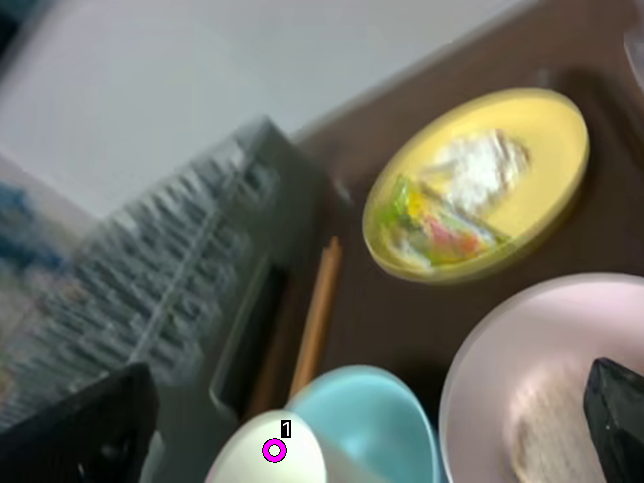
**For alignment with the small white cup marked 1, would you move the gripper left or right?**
Left

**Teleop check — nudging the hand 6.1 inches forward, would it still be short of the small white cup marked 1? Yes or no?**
No

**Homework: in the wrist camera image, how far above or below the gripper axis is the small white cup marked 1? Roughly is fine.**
Down 4 inches

